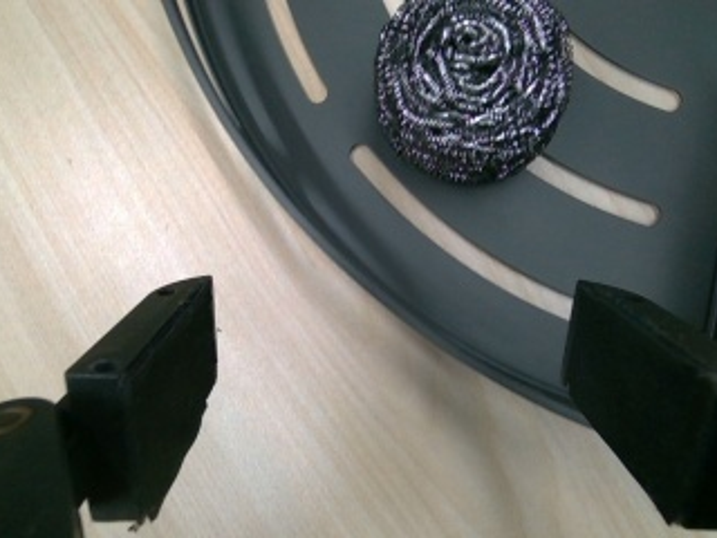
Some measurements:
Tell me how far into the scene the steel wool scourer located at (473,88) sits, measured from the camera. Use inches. 5.4 inches.
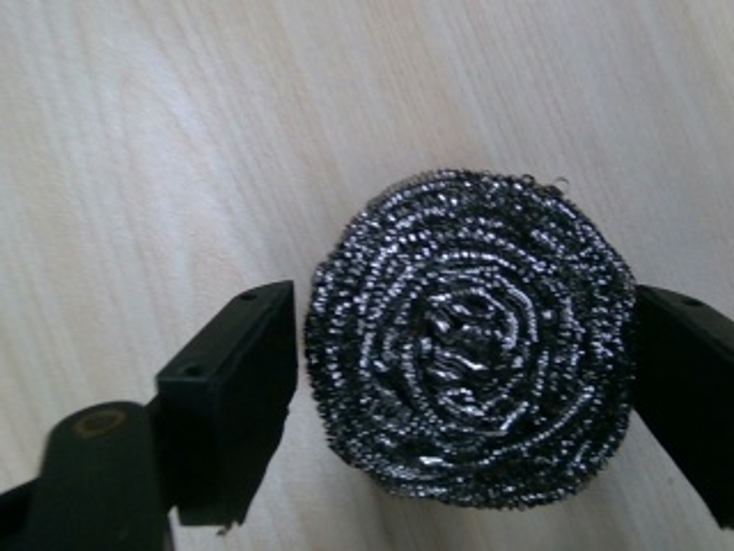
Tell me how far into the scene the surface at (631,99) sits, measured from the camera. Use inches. 4.3 inches.
